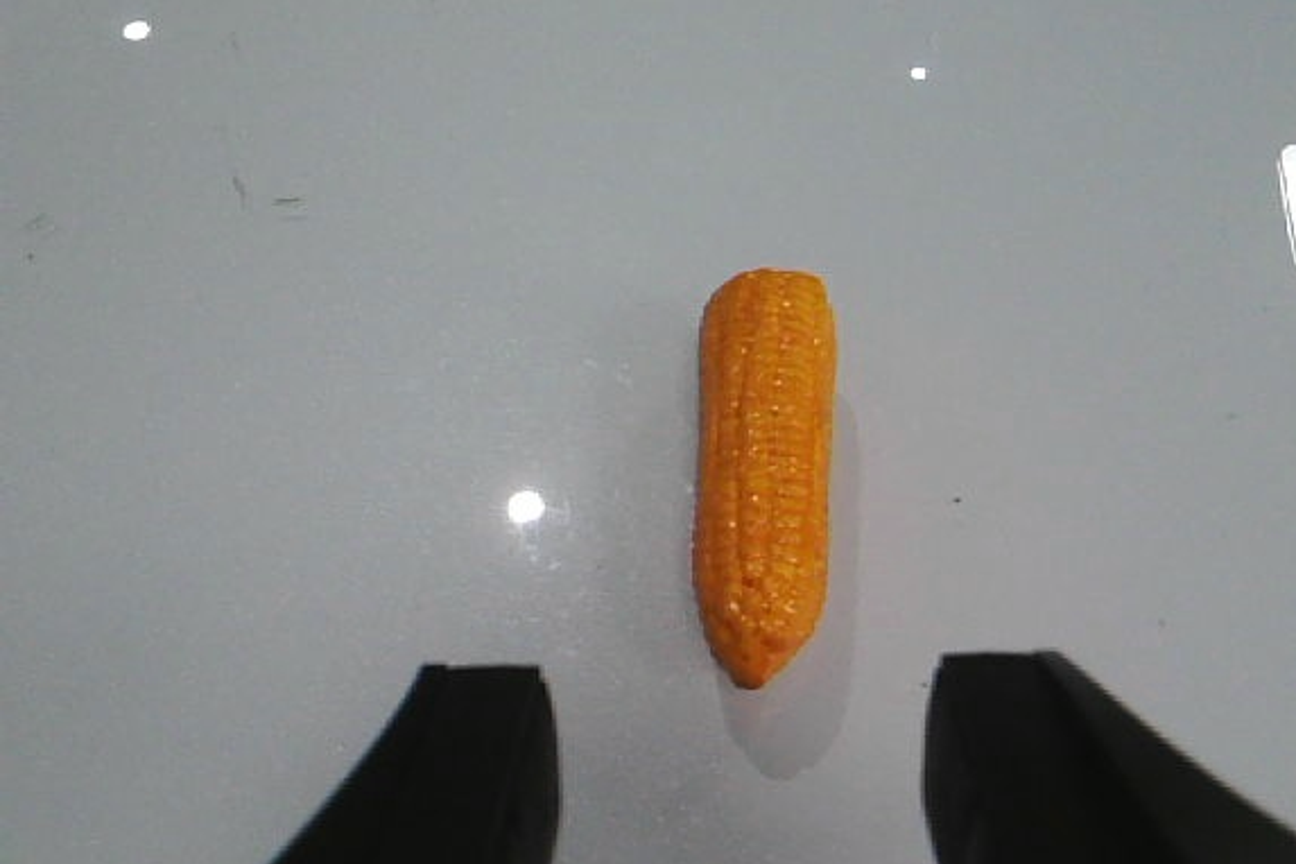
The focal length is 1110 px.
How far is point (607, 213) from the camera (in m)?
0.427
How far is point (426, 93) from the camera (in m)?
0.466
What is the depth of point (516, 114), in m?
0.459
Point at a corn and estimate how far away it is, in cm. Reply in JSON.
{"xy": [765, 335], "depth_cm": 33.6}
